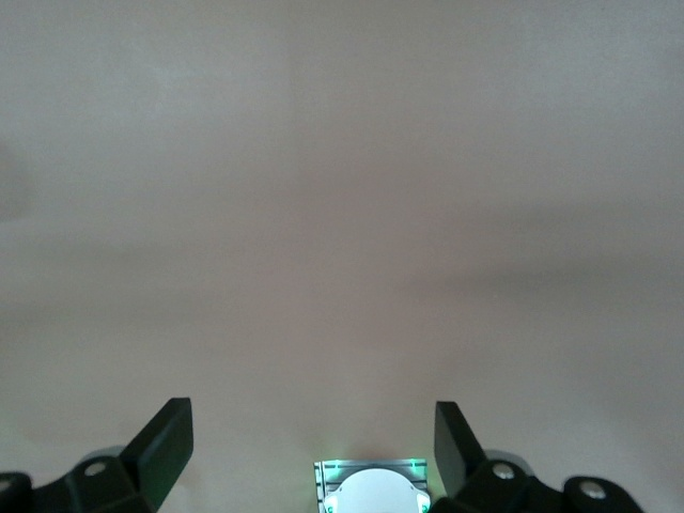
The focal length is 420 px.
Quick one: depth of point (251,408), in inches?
approx. 27.0 in
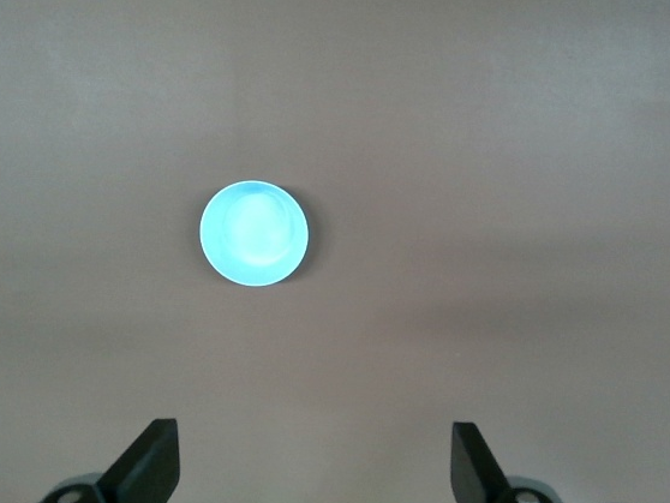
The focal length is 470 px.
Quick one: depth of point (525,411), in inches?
approx. 24.6 in
